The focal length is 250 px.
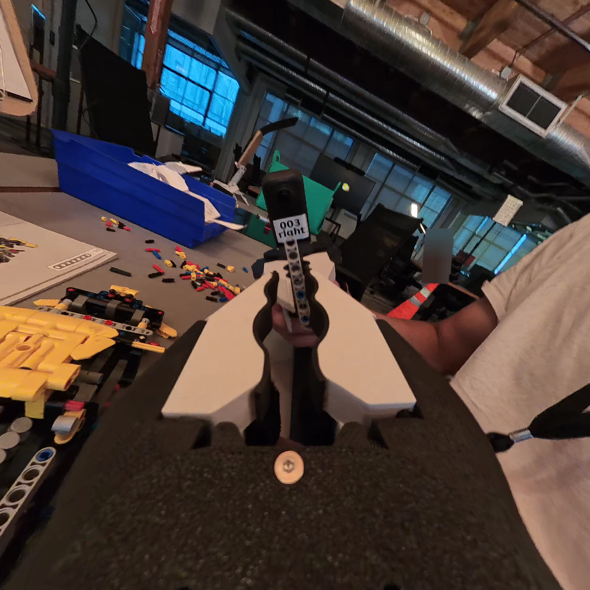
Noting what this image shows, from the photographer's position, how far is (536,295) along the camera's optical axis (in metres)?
0.284

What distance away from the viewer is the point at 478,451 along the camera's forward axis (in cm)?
5.6

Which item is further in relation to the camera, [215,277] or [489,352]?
[215,277]

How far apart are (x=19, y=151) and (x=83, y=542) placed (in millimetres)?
3891

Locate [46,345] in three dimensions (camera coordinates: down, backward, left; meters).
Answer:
(0.028, -0.139, 0.139)

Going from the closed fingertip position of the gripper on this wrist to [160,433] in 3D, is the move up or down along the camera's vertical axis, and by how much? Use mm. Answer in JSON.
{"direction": "down", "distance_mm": 47}

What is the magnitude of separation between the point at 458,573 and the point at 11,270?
1.289ft

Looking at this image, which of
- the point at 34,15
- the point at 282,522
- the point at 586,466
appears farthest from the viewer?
the point at 34,15

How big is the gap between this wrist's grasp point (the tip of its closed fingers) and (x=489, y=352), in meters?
0.284

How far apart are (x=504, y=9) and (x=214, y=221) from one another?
12.707ft

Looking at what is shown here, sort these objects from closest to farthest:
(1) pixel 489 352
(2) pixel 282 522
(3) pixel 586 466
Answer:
1. (2) pixel 282 522
2. (3) pixel 586 466
3. (1) pixel 489 352

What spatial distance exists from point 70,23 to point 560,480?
1.041 metres

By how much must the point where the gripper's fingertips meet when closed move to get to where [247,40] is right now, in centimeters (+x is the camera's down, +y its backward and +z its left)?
(-494.9, -467.9, 92.7)

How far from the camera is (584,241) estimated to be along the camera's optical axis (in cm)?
27.7

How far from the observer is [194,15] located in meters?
4.092

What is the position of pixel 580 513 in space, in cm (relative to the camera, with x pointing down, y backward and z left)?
(16.1, -18.3, -21.0)

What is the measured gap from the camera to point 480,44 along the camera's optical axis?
2.741m

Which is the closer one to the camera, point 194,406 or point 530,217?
point 194,406

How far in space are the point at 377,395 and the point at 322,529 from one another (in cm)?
3.4

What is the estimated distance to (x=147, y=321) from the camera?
0.242 meters

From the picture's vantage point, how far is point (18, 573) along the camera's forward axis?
45 mm

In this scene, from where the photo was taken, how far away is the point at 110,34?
13.053ft

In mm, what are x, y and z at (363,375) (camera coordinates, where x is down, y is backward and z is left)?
(24, -73, -20)

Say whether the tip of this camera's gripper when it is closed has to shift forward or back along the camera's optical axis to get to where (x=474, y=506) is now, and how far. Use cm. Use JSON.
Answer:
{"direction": "back", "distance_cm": 10.8}

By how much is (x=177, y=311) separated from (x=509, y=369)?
15.35 inches

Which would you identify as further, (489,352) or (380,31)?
(380,31)

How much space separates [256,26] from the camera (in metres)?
4.178
